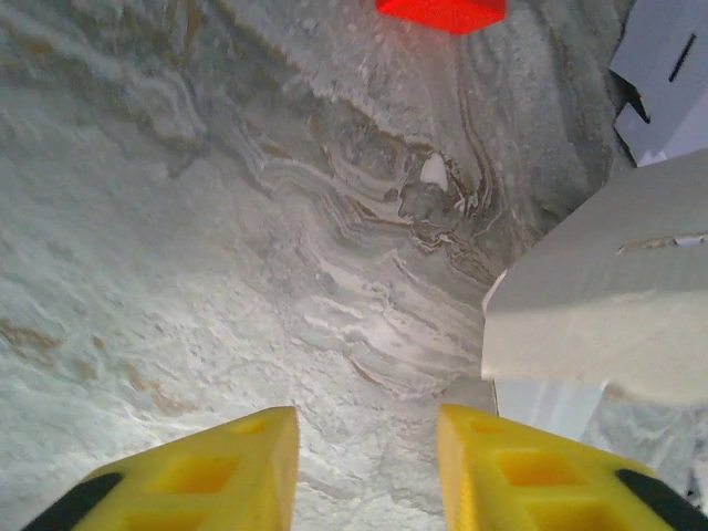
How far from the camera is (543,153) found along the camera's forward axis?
0.295 m

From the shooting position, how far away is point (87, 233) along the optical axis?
0.142 meters

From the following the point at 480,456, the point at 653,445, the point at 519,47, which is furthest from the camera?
the point at 653,445

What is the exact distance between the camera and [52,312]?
138mm

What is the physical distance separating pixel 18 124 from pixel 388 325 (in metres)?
0.169

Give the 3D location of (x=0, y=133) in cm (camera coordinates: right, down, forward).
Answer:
(-10.5, -3.9, 12.6)

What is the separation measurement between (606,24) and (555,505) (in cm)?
38.3

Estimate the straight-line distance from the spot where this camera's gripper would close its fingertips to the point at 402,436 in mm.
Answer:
160

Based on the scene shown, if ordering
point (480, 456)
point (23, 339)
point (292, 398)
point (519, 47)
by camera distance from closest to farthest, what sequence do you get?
point (480, 456), point (23, 339), point (292, 398), point (519, 47)

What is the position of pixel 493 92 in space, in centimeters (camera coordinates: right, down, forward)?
(8.0, -10.4, 25.7)

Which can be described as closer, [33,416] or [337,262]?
[33,416]

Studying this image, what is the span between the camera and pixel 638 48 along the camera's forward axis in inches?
13.52

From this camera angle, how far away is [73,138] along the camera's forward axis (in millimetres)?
137

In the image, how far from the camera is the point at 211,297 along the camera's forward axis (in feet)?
0.554

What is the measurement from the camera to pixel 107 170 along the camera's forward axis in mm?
143

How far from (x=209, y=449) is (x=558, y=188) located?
0.304 meters

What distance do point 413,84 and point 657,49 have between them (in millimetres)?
265

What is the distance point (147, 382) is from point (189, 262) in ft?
0.151

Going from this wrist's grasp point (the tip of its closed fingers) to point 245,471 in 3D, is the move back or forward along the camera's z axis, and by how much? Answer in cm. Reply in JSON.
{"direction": "back", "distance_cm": 2.9}

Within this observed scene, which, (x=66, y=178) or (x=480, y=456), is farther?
(x=66, y=178)

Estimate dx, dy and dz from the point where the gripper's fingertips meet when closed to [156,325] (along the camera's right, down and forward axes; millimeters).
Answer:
(-75, -13, 64)

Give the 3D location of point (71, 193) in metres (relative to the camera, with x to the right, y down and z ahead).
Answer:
(-0.092, -0.023, 0.138)

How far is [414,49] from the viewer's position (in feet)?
0.711

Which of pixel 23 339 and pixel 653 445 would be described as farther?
pixel 653 445

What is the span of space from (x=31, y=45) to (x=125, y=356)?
102 millimetres

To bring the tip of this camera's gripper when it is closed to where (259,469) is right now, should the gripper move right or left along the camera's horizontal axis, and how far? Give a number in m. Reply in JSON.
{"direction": "left", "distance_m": 0.016}

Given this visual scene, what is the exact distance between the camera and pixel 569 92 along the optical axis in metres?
0.307
